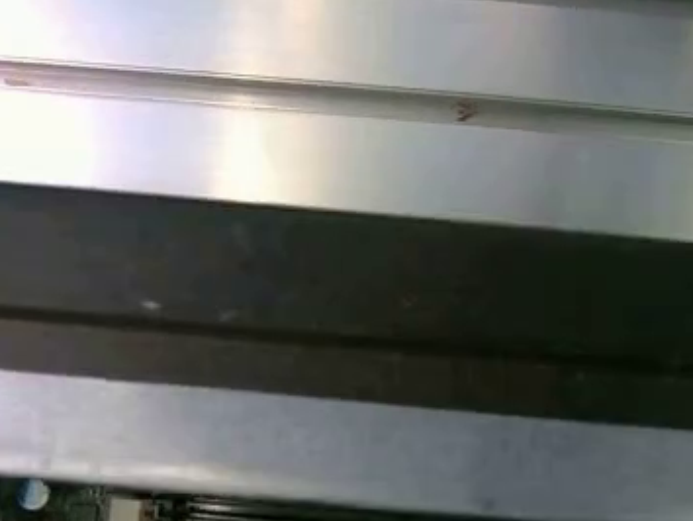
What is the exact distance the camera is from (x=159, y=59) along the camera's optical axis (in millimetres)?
245

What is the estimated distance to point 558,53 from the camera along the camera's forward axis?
0.233 metres

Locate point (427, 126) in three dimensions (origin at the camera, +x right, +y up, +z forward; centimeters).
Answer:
(2.5, 4.0, 23.8)

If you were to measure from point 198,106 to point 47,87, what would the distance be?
0.046 meters

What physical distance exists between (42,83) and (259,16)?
68mm

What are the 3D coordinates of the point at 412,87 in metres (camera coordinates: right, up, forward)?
(0.020, 0.052, 0.237)

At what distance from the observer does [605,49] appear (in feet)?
0.761

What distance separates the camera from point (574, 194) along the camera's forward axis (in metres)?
0.229

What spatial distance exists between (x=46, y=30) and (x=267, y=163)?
0.254 feet

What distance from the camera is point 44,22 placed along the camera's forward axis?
250 mm

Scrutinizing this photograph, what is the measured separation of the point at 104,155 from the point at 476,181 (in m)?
0.111

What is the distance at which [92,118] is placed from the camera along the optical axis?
0.247 metres

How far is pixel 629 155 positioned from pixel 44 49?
179mm

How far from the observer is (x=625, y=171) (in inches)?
9.00

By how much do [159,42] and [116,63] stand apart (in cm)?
1.4

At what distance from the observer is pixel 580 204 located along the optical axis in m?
0.228

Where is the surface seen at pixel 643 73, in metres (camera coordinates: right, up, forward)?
(0.090, 0.057, 0.230)

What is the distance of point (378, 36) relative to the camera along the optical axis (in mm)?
240
